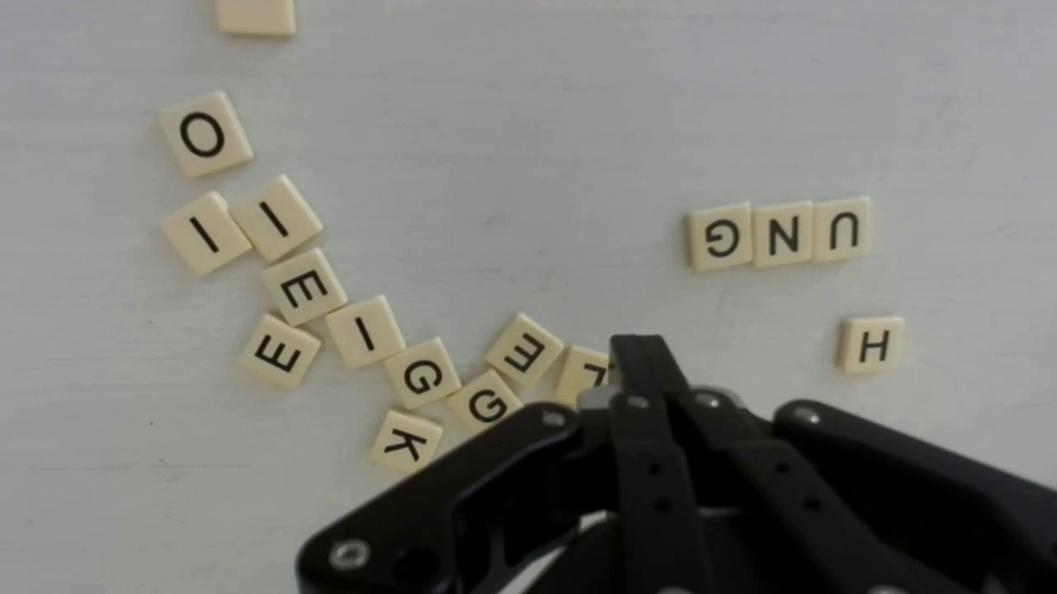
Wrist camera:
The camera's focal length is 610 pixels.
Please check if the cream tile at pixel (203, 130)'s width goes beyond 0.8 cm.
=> Yes.
